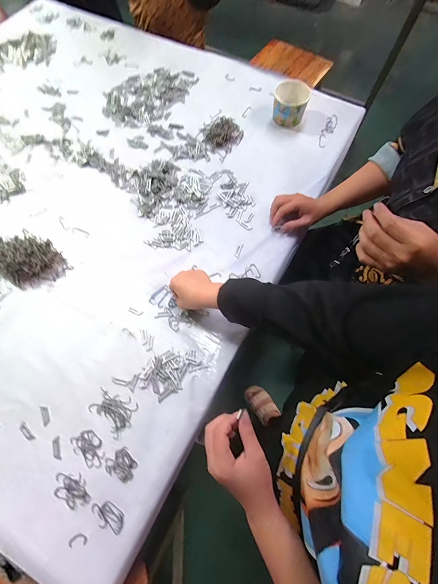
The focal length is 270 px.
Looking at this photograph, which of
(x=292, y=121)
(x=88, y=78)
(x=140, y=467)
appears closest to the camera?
(x=140, y=467)

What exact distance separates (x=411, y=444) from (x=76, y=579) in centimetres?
52.4

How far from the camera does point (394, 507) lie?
20.0cm

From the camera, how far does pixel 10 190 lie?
0.678 m

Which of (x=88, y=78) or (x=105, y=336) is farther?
(x=88, y=78)

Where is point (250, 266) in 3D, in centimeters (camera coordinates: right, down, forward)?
(6.8, -5.7, 59.4)

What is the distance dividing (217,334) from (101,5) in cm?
213.9

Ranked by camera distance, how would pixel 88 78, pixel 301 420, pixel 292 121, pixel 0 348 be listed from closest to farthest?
pixel 301 420, pixel 0 348, pixel 292 121, pixel 88 78

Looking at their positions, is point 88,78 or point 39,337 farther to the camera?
point 88,78

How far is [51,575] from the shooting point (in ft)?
1.397

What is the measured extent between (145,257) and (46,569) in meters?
0.539

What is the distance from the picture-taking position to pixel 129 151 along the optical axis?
71.7 cm

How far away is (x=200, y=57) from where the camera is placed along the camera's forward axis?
2.793ft

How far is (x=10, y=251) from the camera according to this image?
22.20 inches

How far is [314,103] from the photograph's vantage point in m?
0.732

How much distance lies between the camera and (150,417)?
0.498 metres

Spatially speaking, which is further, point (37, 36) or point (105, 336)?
point (37, 36)

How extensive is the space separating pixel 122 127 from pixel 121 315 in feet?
1.775

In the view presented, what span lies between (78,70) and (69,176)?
0.439 metres

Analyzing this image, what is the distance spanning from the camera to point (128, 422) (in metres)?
0.494

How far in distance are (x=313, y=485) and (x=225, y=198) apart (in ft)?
1.866

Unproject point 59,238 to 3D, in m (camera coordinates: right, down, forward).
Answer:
(-0.365, -0.122, 0.631)

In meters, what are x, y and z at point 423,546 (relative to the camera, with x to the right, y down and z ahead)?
(0.134, 0.166, 0.181)
